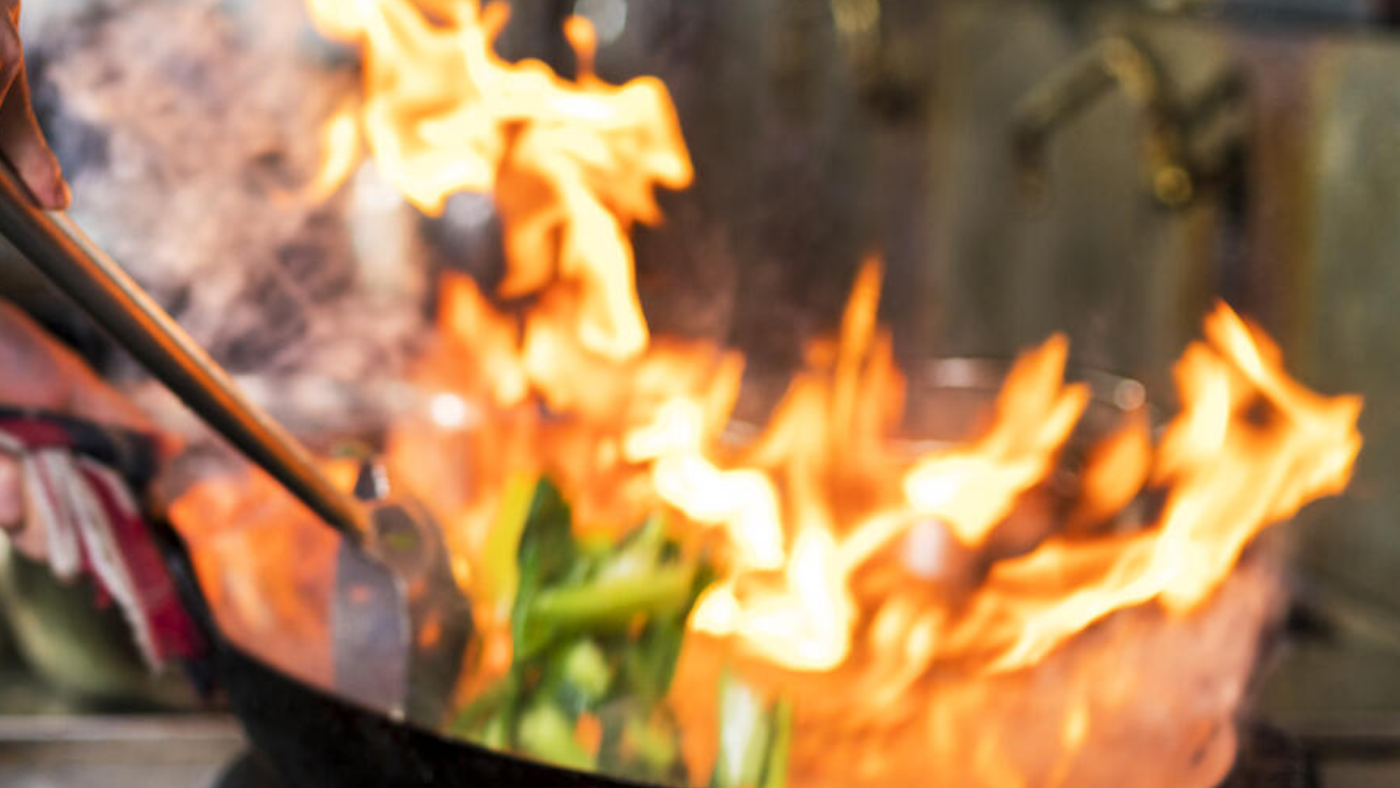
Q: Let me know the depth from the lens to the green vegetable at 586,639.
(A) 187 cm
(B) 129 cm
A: (B)
